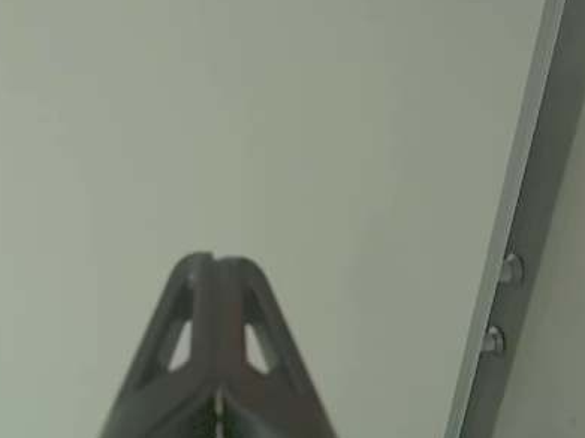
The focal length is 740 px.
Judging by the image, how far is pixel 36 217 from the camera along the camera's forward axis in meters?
0.716

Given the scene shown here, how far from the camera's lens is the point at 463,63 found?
74.0 cm

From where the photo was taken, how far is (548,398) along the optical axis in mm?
906

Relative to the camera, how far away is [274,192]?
0.757m

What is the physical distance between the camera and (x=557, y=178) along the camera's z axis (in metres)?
0.895

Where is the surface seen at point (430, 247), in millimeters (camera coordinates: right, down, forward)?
(147, 31, 818)

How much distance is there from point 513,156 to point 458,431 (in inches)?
14.42

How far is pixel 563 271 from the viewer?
2.895 ft

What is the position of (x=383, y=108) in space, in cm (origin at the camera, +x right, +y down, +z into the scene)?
(8.7, -10.8, 74.4)

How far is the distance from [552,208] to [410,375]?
0.842 feet

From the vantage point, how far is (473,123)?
2.518 feet

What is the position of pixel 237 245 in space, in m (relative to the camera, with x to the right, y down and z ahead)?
(-0.059, 0.028, 0.769)

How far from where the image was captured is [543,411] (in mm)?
911

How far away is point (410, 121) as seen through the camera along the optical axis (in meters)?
0.755
